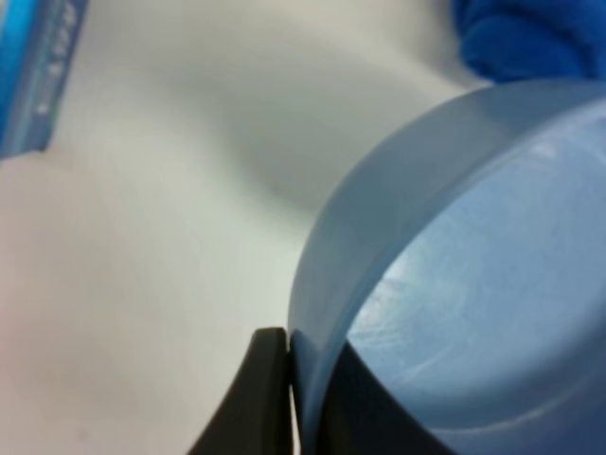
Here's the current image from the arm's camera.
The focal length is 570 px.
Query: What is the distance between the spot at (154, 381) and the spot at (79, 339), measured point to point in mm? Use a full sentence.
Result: The direct distance between the spot at (154, 381) and the spot at (79, 339) works out to 35 millimeters.
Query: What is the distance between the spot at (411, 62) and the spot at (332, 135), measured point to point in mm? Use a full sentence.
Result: The direct distance between the spot at (411, 62) and the spot at (332, 135) works out to 40 millimeters.
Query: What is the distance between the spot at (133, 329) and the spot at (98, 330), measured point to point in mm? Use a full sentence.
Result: The direct distance between the spot at (133, 329) and the spot at (98, 330) works out to 14 millimeters.
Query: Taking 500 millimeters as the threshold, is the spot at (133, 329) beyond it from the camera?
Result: No
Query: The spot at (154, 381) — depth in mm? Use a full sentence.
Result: The spot at (154, 381) lies at roughly 241 millimeters from the camera.
